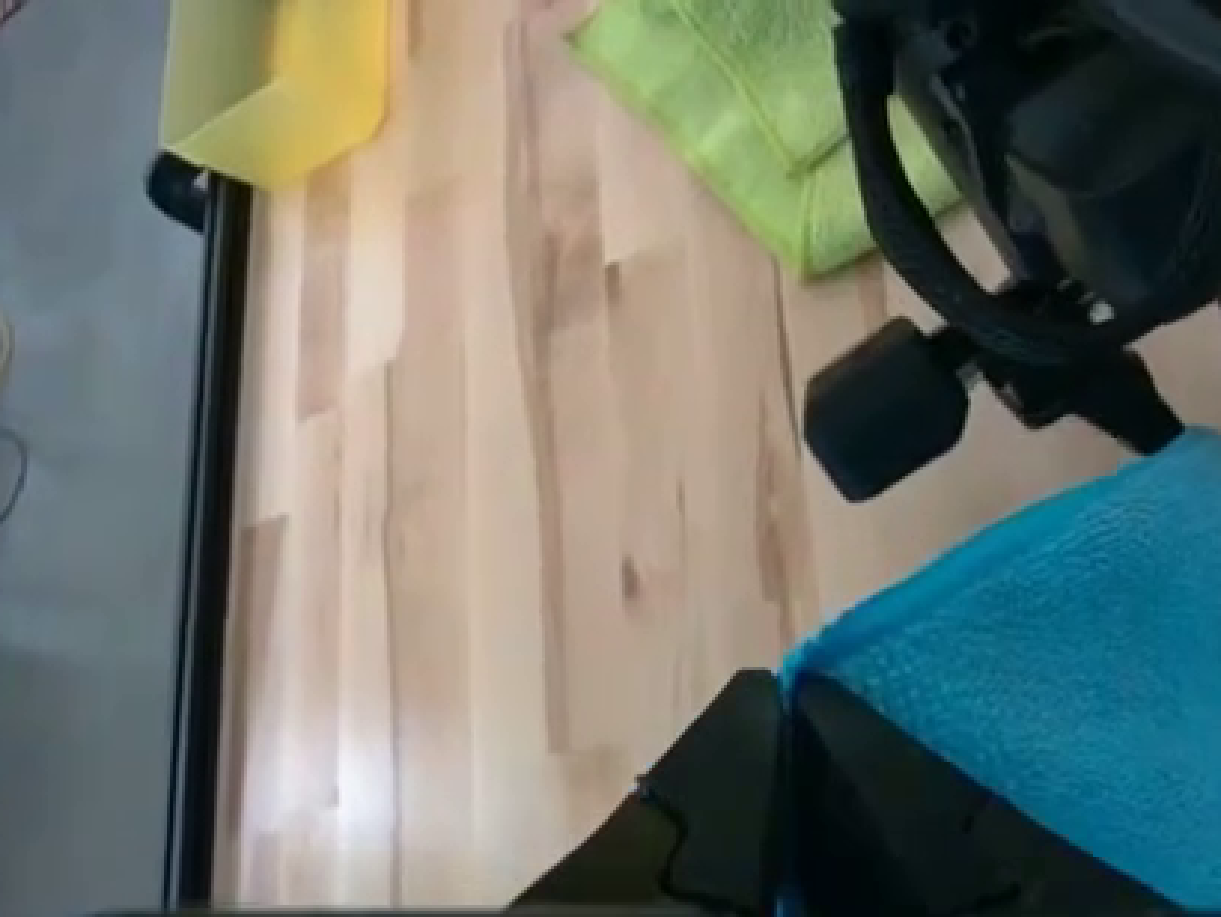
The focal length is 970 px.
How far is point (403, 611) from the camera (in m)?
0.480
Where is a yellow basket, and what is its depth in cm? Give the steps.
Location: (275, 61)
Edges: (165, 93), (385, 93)
Apparent size = 385 - 165 = 220 px
Actual size ≈ 13.4 cm
Distance from the camera = focal length · actual size / apparent size = 970 · 13.4 / 220 = 59.1 cm
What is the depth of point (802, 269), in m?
0.396
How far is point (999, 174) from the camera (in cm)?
22.2
